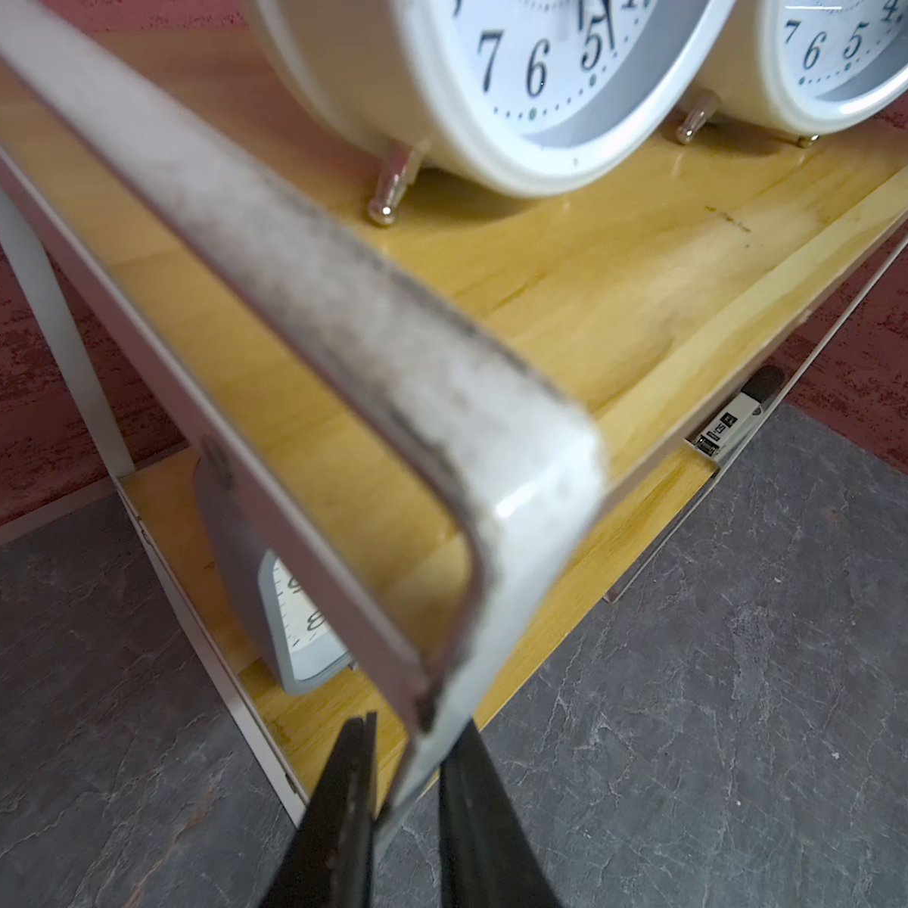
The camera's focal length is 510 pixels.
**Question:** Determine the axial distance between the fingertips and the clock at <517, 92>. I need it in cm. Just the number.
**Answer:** 4.4

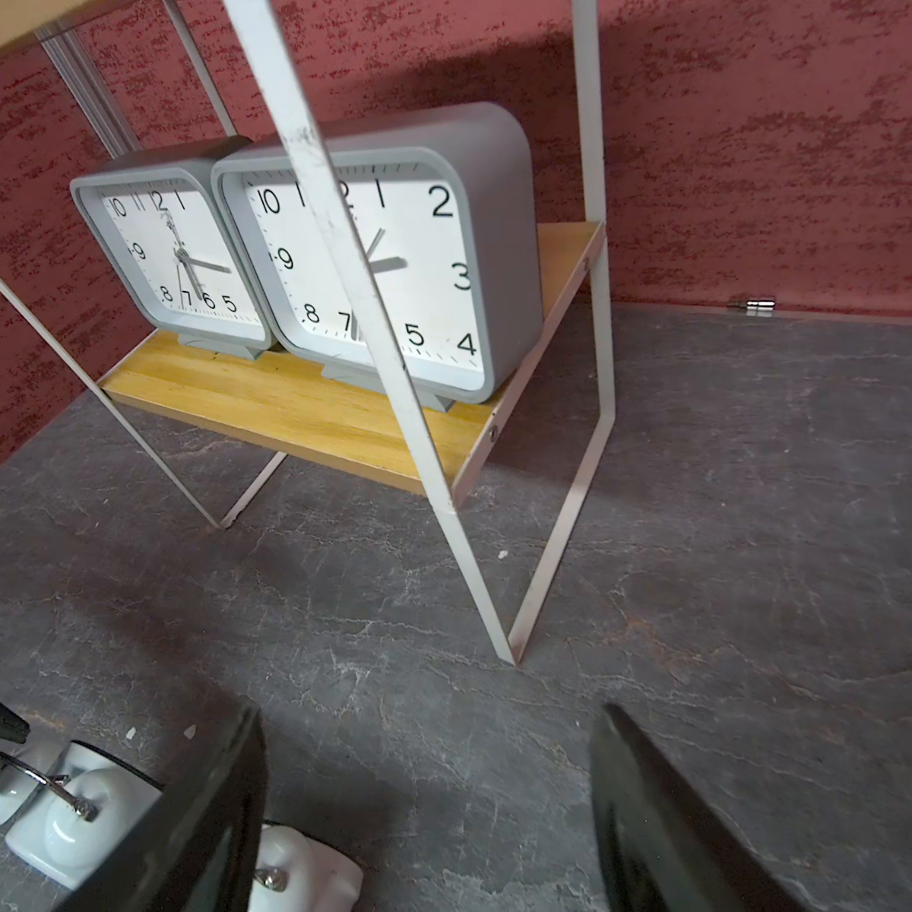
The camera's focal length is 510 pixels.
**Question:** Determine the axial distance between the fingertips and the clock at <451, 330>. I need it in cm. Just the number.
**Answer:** 15.7

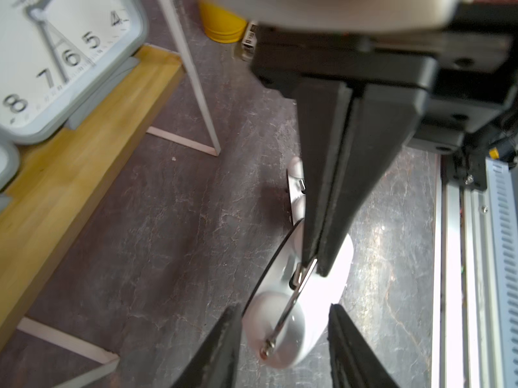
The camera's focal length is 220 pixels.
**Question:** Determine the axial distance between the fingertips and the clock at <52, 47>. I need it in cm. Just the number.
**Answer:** 12.5

